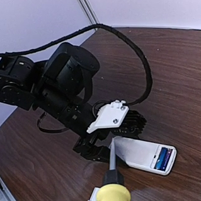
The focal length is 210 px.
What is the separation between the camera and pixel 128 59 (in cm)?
64.9

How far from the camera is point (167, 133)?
403mm

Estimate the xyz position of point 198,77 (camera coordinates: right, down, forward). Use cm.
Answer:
(23.0, -5.7, 46.9)

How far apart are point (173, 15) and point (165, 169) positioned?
540mm

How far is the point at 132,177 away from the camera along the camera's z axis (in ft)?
1.21

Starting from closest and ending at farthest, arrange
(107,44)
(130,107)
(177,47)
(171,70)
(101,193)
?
1. (101,193)
2. (130,107)
3. (171,70)
4. (177,47)
5. (107,44)

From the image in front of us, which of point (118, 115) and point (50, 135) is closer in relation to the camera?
point (118, 115)

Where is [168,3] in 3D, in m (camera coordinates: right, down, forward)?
(0.222, -0.328, 0.642)

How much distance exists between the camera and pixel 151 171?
1.147 ft

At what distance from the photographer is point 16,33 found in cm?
74.5

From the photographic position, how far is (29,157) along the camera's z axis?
1.750 feet

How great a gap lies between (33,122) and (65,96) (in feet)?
1.11

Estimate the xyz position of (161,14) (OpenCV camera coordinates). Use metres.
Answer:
(0.210, -0.309, 0.697)

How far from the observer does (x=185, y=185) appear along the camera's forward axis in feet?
1.03

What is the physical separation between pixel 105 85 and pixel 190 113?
26.7 cm

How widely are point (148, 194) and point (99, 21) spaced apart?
2.670 ft

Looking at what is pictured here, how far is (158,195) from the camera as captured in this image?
1.055ft

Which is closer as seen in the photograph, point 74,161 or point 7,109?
point 74,161

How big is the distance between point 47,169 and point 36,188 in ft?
0.17

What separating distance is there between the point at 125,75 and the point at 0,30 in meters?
0.49

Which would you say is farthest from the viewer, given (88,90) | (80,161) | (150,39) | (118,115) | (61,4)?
(61,4)

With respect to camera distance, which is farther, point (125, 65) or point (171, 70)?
point (125, 65)

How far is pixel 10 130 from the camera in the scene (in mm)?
673
